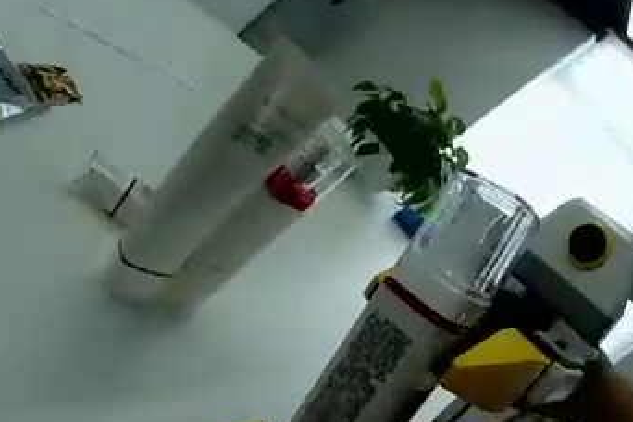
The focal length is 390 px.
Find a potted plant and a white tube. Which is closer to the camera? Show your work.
Potted plant: pixel (400, 132), depth: about 97.4 cm
White tube: pixel (278, 106), depth: about 17.6 cm
Compare the depths: 17.6 < 97.4
Closer: white tube
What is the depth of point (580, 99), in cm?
221.7
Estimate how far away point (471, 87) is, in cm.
250.9
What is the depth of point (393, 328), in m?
0.11
